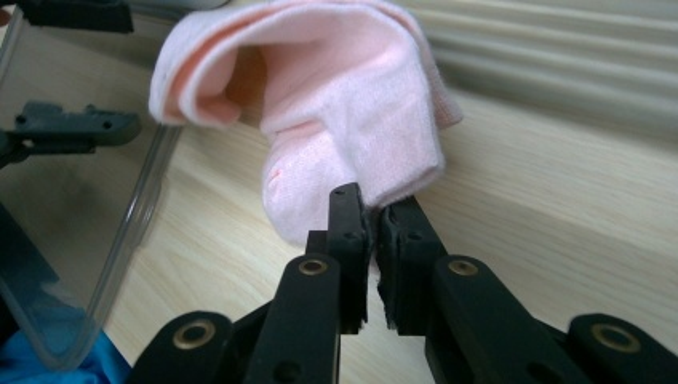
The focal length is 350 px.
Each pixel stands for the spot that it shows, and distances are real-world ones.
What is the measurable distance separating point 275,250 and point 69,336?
0.547 ft

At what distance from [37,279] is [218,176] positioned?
0.18m

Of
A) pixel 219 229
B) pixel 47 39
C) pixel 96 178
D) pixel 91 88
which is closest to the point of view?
pixel 219 229

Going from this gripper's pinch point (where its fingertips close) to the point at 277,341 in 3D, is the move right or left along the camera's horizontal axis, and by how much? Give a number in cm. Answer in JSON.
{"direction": "left", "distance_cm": 1.8}

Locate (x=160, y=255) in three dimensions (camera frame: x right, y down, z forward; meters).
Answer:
(-0.098, 0.035, 0.190)

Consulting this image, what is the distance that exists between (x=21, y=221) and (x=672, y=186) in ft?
1.29

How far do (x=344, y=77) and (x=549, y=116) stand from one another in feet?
0.22

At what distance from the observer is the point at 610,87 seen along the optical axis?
0.10 meters

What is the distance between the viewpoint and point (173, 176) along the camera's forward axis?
196 mm

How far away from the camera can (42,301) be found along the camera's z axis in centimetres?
24.0

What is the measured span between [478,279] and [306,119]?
0.07 metres

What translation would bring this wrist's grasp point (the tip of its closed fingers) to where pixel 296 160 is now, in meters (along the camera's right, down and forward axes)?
(-0.023, -0.017, 0.001)

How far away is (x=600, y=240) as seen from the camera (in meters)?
0.10

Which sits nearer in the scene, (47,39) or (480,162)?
(480,162)

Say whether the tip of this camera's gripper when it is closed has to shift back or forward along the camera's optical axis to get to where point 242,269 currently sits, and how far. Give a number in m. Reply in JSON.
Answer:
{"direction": "forward", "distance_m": 0.049}

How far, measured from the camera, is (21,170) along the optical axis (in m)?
0.30

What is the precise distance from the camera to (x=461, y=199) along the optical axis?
12.0 cm

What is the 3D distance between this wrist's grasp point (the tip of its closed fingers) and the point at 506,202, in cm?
4.6

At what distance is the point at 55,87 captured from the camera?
0.955ft

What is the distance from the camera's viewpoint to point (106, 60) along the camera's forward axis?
256mm

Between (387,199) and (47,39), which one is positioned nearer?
(387,199)

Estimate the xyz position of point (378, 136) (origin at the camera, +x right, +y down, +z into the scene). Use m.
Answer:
(0.010, -0.014, 0.091)

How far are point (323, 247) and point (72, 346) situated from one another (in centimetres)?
22.1

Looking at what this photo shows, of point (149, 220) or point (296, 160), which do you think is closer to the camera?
point (296, 160)

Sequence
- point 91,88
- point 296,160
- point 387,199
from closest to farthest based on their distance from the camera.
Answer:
point 387,199 → point 296,160 → point 91,88

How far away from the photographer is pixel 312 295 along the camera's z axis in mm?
60

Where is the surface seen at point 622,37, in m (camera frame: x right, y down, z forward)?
(0.087, -0.047, 0.105)
